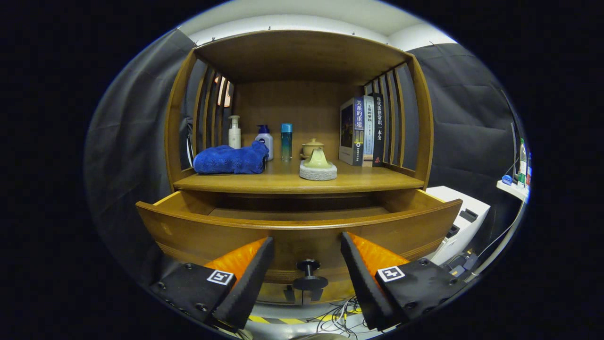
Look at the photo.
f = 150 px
**Question:** How far is the pulled-out wooden drawer near [226, 231] from where the picture was taken?
**Answer:** Roughly 13.5 cm.

**Question:** I want the one farther from the camera, the point at [333, 268] or the countertop near [283, 182].
**Answer:** The countertop near [283, 182].

**Question:** What is the distance between the point at [376, 182] and the blue towel near [231, 159], measured point to point?
**Answer:** Roughly 30.7 cm.

**Question:** Looking at this photo, would you say the point at [237, 234] is nearer to the camera than the blue towel near [231, 159]?
**Answer:** Yep.

**Question:** Relative to the camera, is the point at [192, 167] nearer than the point at [432, 217]?
**Answer:** Nope.

**Question:** Let me know the depth of the point at [206, 214].
**Answer:** Roughly 33.8 cm.

**Question:** Less than 72 cm between the lens and the point at [376, 182]?
**Answer:** Yep.

